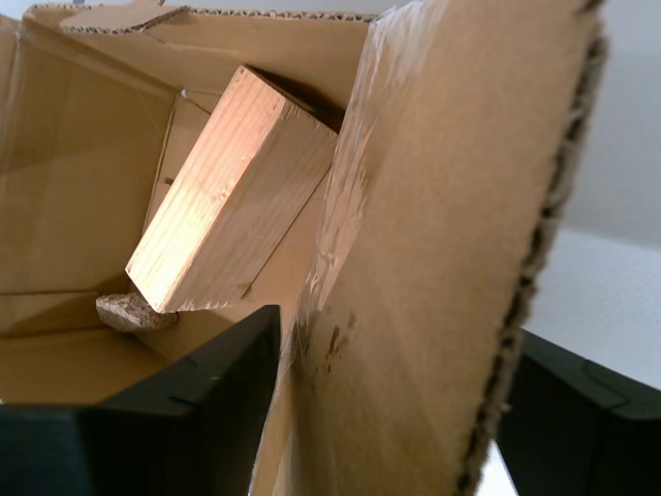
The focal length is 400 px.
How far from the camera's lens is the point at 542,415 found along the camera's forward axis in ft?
0.229

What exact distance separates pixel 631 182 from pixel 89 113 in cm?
30.7

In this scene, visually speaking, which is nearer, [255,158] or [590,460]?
[590,460]

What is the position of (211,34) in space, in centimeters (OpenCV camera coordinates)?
(-4.8, -8.7, 15.7)

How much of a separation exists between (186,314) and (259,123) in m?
0.166

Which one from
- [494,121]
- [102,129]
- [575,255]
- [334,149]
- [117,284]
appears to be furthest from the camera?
[117,284]

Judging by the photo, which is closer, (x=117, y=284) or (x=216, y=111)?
(x=216, y=111)

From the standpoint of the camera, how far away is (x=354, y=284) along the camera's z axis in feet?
0.237

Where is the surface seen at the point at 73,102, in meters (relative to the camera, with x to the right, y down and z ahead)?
(-0.164, -0.095, 0.251)

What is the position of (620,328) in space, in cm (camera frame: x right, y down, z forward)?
(12.0, 3.1, 16.4)

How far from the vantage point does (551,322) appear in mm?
178

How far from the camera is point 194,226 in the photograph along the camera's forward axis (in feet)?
0.641

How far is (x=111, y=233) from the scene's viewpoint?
11.71 inches

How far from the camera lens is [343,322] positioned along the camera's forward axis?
7.4 cm

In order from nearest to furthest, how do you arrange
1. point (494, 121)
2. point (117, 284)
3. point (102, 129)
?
point (494, 121) → point (102, 129) → point (117, 284)

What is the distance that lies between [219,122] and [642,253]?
0.636 feet

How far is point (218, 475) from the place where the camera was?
0.065m

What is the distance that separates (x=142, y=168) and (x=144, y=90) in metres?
0.057

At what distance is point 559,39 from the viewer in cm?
3.8

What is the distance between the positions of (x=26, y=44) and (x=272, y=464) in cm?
26.2

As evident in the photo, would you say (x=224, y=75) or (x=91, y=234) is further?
(x=91, y=234)

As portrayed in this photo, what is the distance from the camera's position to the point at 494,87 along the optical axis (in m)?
0.045

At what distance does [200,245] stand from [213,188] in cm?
2.8
